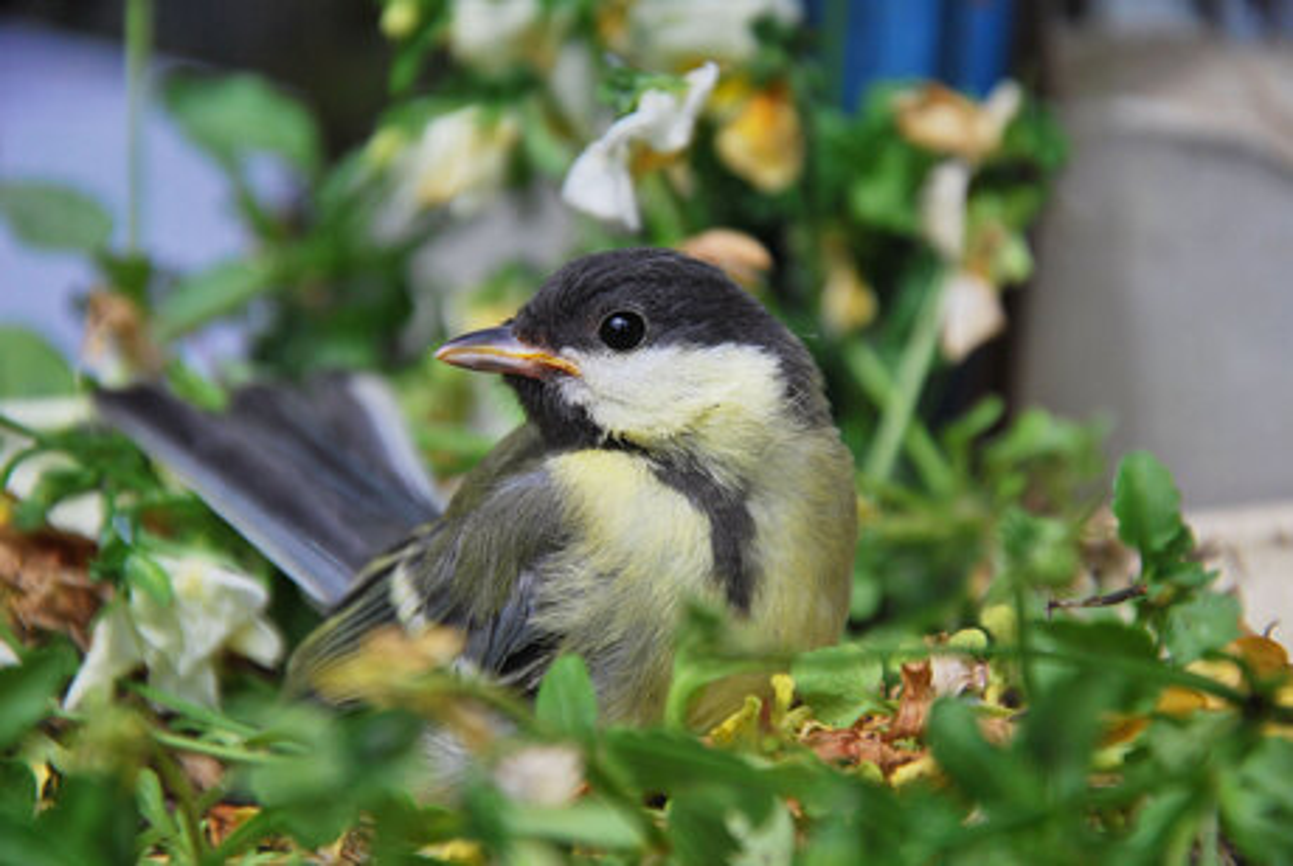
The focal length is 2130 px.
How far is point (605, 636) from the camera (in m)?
0.195
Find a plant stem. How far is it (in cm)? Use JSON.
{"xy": [906, 386], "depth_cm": 27.3}
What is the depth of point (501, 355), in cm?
21.0
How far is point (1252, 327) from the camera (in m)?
0.288
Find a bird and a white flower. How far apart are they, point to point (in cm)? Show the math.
Bird: at (560, 496), depth ≈ 20.3 cm
White flower: at (181, 634), depth ≈ 20.9 cm
Difference in the image plane ≈ 4.0 cm
Depth difference = 20.9 − 20.3 = 0.6 cm
Distance = √(difference in the image plane² + depth difference²) = √(4.0² + 0.6²) = 4.0 cm
